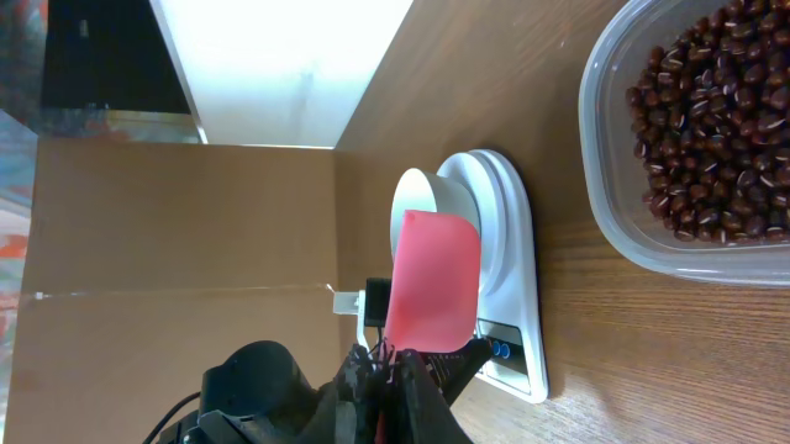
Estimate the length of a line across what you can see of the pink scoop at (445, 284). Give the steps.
Real span ≈ 2.4 cm
Endpoints: (393, 277), (477, 289)
Span in the image = √((477 − 393)² + (289 − 277)²) = 85 px
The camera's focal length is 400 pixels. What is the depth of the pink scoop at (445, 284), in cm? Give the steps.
Distance = focal length × real span / span in the image = 400 × 2.4 / 85 = 11.3 cm
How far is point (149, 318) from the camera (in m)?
1.009
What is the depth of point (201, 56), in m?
0.731
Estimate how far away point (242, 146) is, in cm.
116.0
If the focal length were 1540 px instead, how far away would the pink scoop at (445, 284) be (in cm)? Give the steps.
Distance = focal length × real span / span in the image = 1540 × 2.4 / 85 = 43.5 cm
